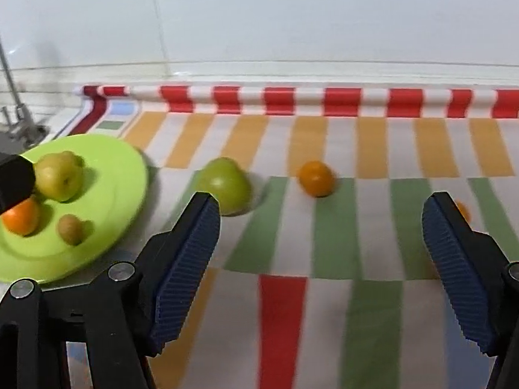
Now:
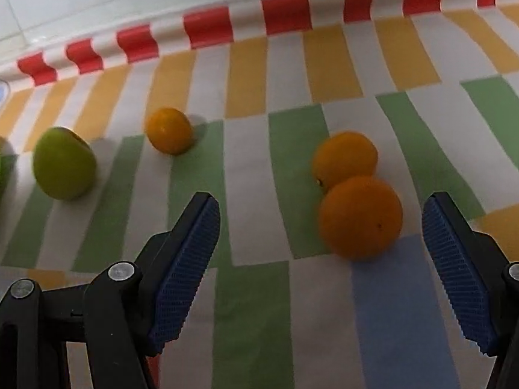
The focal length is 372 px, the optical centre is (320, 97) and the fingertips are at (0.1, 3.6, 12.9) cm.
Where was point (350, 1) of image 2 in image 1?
[454, 101]
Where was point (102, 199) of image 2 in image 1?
[252, 222]
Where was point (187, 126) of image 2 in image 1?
[331, 178]
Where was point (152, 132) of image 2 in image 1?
[304, 177]
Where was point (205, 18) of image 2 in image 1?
[342, 94]
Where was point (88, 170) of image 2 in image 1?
[245, 196]
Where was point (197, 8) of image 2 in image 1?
[337, 84]
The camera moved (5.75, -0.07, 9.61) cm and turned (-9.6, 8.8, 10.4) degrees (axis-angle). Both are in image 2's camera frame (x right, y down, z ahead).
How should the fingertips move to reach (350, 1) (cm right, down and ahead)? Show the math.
Match in image 1: (454, 101)
Lens distortion: too large to triangulate
Depth ≈ 33.9 cm
Right of the camera ≈ 2.7 cm
Down from the camera ≈ -9.0 cm
Offset = (right, down, depth) − fingertips = (2.7, -9.0, 33.9) − (0.1, 3.6, 12.9) = (2.6, -12.6, 21.0) cm
Would the fingertips close on that exact spot? no
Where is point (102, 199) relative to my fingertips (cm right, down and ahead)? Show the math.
Match in image 1: (252, 222)
Lens distortion: too large to triangulate
Depth ≈ 21.3 cm
Right of the camera ≈ -14.7 cm
Down from the camera ≈ 6.9 cm
Offset = (right, down, depth) − fingertips = (-14.7, 6.9, 21.3) − (0.1, 3.6, 12.9) = (-14.8, 3.3, 8.4) cm
Would the fingertips close on that exact spot? no
